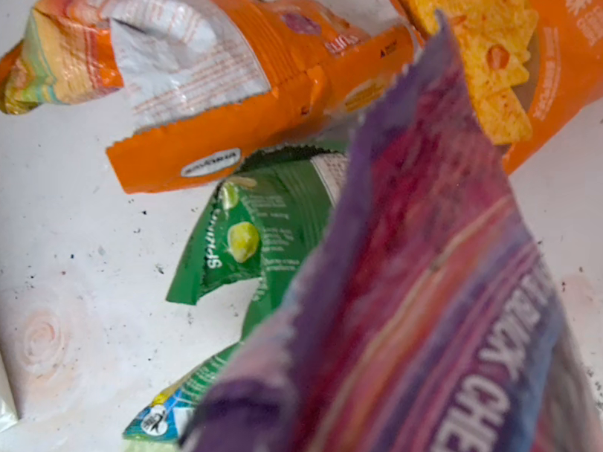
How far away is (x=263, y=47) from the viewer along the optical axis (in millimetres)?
211

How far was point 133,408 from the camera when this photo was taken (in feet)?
0.939

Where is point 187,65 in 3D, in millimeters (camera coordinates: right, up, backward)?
(-35, 49, -202)

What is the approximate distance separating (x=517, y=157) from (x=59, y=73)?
18.0 cm

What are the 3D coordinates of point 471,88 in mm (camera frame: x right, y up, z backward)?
(64, 47, -187)

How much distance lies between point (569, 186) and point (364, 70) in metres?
0.100

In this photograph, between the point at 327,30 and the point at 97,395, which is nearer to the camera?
the point at 327,30

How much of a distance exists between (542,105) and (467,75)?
30 mm

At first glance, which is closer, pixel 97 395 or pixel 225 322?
pixel 225 322

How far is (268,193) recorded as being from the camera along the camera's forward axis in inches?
6.92

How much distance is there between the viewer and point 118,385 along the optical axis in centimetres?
29.3

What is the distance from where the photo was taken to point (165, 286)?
29.1 centimetres

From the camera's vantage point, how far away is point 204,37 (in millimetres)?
205

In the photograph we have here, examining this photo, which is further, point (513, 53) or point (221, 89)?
point (221, 89)

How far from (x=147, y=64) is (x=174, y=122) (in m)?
0.020

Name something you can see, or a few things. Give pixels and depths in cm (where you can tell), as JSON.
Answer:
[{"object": "crumpled orange packet", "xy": [192, 63], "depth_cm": 20.2}, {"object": "green packet", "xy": [253, 239]}]

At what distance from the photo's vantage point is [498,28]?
189 millimetres

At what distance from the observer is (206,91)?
203mm
